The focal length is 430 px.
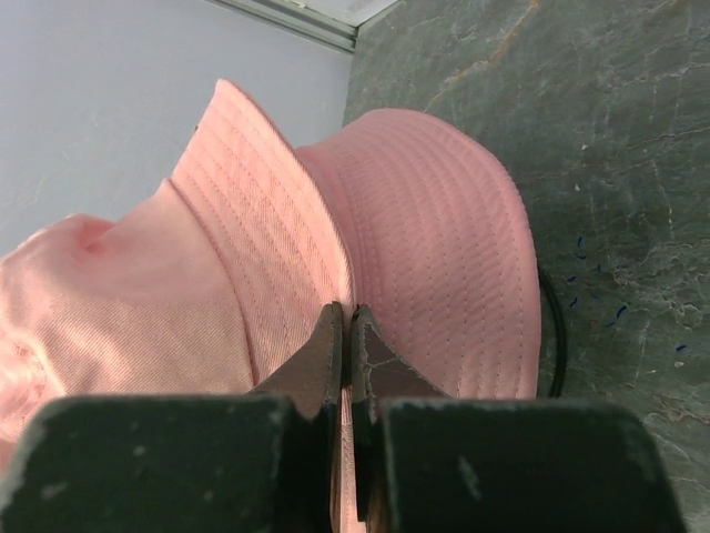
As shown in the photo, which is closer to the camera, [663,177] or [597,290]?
[663,177]

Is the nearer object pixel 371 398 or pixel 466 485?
pixel 466 485

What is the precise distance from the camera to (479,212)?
17.2 cm

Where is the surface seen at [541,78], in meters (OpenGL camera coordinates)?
(0.125, 0.127, -0.287)

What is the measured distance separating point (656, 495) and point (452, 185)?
158 millimetres

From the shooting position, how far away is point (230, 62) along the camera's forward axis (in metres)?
0.60

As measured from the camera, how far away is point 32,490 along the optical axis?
0.03 metres

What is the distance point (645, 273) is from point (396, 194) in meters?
0.14

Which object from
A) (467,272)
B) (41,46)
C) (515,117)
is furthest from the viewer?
(41,46)

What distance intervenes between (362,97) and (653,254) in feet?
1.39

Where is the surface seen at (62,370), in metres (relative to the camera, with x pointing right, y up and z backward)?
(-0.091, -0.032, -0.134)

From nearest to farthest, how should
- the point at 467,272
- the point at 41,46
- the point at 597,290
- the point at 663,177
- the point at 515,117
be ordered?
the point at 467,272, the point at 663,177, the point at 597,290, the point at 515,117, the point at 41,46

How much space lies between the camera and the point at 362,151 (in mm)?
197

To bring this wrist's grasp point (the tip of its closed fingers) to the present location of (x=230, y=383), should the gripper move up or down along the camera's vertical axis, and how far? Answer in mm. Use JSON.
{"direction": "down", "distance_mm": 22}

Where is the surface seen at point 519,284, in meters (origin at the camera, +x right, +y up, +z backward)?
(0.062, -0.006, -0.162)

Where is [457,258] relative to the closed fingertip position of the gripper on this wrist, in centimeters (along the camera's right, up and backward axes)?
(4.1, 2.0, -1.5)

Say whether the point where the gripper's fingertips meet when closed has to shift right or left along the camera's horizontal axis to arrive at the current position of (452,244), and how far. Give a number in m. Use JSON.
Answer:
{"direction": "right", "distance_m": 0.039}

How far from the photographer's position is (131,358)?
13.5cm

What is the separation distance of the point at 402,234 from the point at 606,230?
0.14 meters

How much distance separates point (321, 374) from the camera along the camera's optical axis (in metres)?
0.09

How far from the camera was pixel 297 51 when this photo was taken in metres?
0.64

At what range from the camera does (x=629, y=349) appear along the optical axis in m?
0.21

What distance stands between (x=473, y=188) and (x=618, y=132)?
11.8cm

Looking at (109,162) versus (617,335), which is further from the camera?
(109,162)

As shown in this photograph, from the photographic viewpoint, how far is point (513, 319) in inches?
6.26

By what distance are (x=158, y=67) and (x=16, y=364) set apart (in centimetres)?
53.5

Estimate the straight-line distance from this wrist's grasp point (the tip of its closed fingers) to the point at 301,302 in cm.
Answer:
1.8
